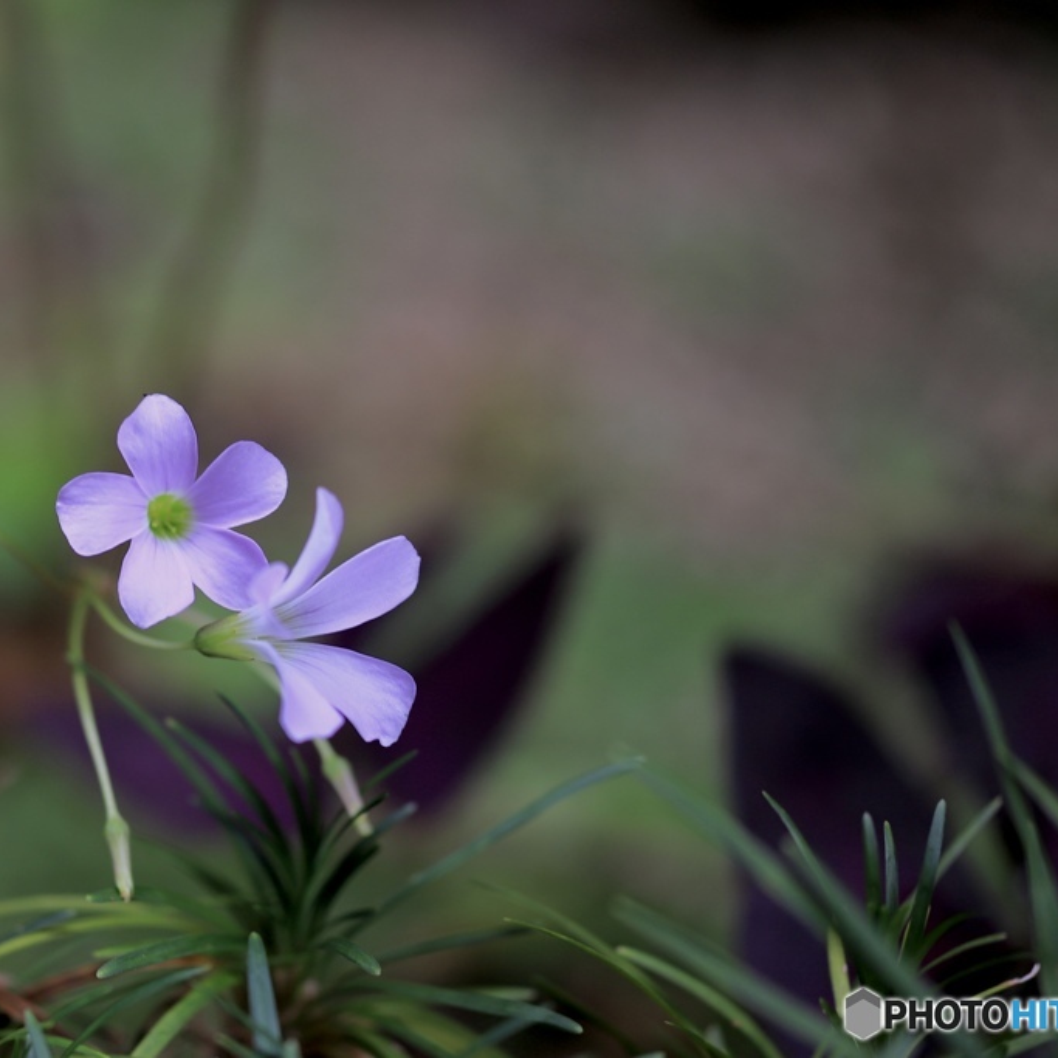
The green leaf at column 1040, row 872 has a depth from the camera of 0.16 meters.
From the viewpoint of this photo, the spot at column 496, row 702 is 0.26 meters away.
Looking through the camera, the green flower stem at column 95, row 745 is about 0.18 meters away.
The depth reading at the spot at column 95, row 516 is 0.17 meters.
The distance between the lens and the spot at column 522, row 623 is 0.26 meters.
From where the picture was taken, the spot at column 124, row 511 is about 0.17 meters away.
